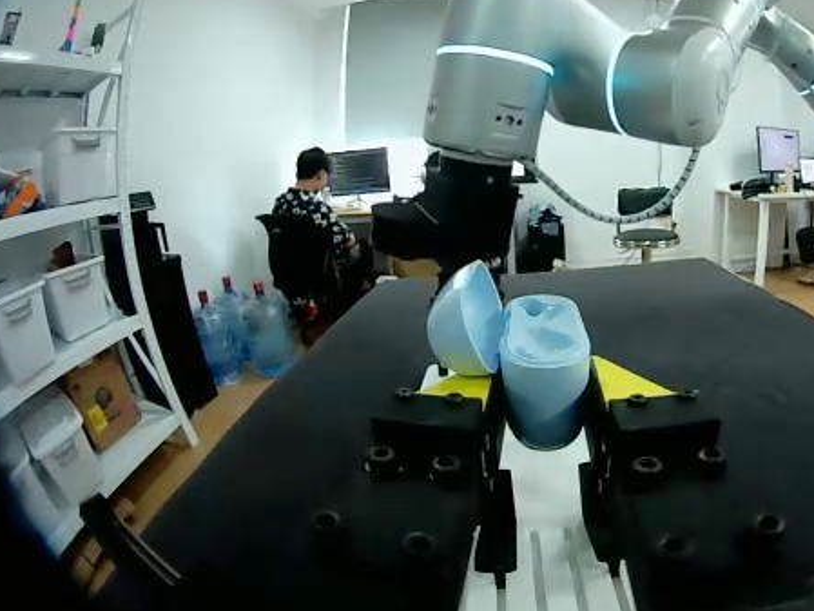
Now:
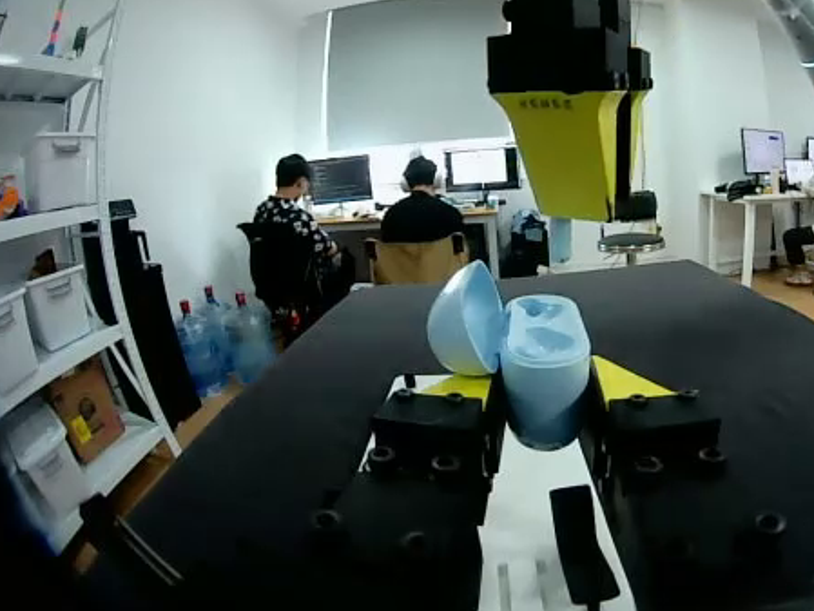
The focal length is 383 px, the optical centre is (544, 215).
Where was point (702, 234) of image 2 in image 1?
[716, 231]
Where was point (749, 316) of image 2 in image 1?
[754, 316]
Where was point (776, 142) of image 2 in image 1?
[791, 140]
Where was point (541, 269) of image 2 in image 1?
[557, 263]
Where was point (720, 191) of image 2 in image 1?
[735, 188]
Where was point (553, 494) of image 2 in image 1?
[582, 467]
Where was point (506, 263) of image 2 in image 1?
[523, 257]
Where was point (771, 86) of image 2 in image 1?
[787, 84]
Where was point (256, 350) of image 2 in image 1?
[273, 340]
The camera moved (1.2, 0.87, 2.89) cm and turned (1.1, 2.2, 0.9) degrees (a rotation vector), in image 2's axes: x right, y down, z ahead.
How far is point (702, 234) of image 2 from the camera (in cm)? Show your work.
In image 1: (716, 231)
Lens distortion: too large to triangulate
Depth ≈ 278.9 cm
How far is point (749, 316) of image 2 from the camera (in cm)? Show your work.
In image 1: (754, 316)
Lens distortion: too large to triangulate
Depth ≈ 43.9 cm
